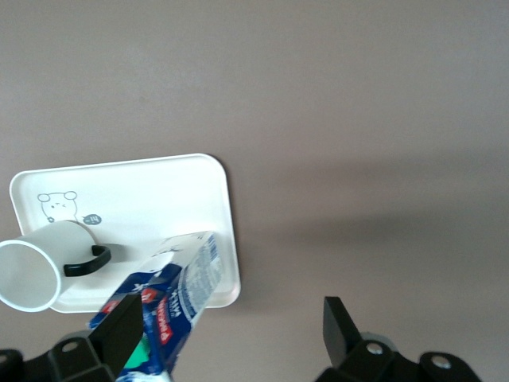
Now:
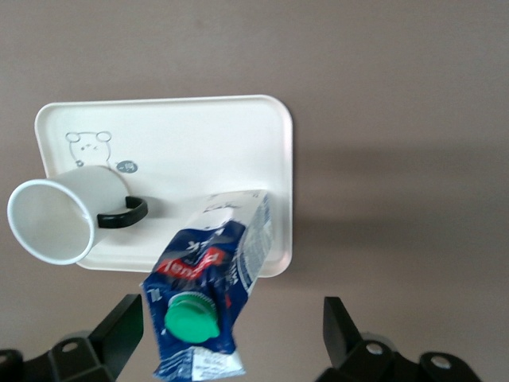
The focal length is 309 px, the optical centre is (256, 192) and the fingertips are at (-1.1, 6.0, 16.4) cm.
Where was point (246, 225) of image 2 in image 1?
[183, 266]
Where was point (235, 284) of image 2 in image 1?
[177, 316]
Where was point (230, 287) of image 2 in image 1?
[172, 320]
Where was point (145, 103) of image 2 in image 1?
[104, 166]
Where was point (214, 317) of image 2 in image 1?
[145, 346]
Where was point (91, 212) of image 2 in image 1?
[57, 264]
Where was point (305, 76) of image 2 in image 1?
[232, 135]
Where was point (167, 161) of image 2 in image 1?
[126, 213]
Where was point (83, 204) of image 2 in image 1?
[49, 257]
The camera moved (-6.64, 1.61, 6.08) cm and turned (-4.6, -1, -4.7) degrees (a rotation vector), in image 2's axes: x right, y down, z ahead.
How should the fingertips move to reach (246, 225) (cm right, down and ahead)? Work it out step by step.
Same point in image 1: (183, 266)
Lens distortion: small
Without the rotation = (183, 266) rotated by (4.6, 1, 4.7) degrees = (185, 234)
Shift in x = 185 - 246 = -61 px
Pixels from centre = 185 - 256 = -71 px
Depth = (focal length · move right - pixels from centre · move ahead) / shift = (309 · (-6.64) - (-71) · 6.08) / (-61) = (-2051.76 - (-431.68)) / (-61) = -1620.08 / (-61) = 26.6 cm
Right of the camera = (x - centre x) · depth / focal length = (246 - 256) · 26.6 / 309 = -0.9 cm
Down from the camera = (y - centre y) · depth / focal length = (225 - 192) · 26.6 / 309 = 2.8 cm
Offset = (right, down, depth) - fingertips = (-0.9, 2.8, 26.6) - (-1.1, 6.0, 16.4) = (0.2, -3.2, 10.2) cm
Between the fingers? no
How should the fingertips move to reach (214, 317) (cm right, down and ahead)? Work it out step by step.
Same point in image 1: (145, 346)
Lens distortion: small
Without the rotation = (145, 346) rotated by (4.6, 1, 4.7) degrees = (144, 306)
Shift in x = 144 - 214 = -70 px
Pixels from centre = 144 - 256 = -112 px
Depth = (focal length · move right - pixels from centre · move ahead) / shift = (309 · (-6.64) - (-112) · 6.08) / (-70) = (-2051.76 - (-680.96)) / (-70) = -1370.8 / (-70) = 19.6 cm
Right of the camera = (x - centre x) · depth / focal length = (214 - 256) · 19.6 / 309 = -2.7 cm
Down from the camera = (y - centre y) · depth / focal length = (317 - 192) · 19.6 / 309 = 7.9 cm
Offset = (right, down, depth) - fingertips = (-2.7, 7.9, 19.6) - (-1.1, 6.0, 16.4) = (-1.6, 1.9, 3.2) cm
Between the fingers? no
